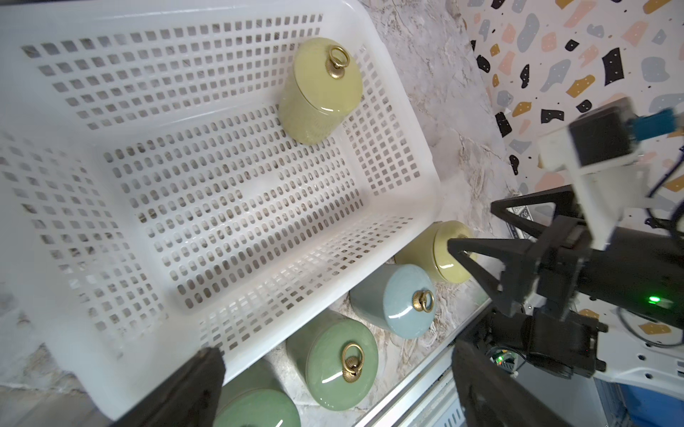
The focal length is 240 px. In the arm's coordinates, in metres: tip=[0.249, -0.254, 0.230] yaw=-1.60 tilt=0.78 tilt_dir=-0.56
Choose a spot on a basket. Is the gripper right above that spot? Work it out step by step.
Basket: at (188, 232)
Spot straight below the gripper: (269, 305)
Offset right in the picture ≈ -0.077 m
Offset up in the picture ≈ 0.069 m
Picture right, in the arm's axes = (cos(yaw), sin(yaw)) = (cos(-1.60), sin(-1.60)) = (-0.029, -1.000)
Picture up, in the arm's axes = (-sin(yaw), cos(yaw)) = (1.000, -0.029)
Move = offset right × picture right + offset up × picture up = -0.077 × (-0.029, -1.000) + 0.069 × (1.000, -0.029) = (0.071, 0.075) m
New position = tip + move = (0.249, -0.254) + (0.071, 0.075) = (0.320, -0.179) m
Distance to move = √(0.071² + 0.075²) = 0.103 m
Lined up (within 0.02 m)? 0.103 ≥ 0.02, so no
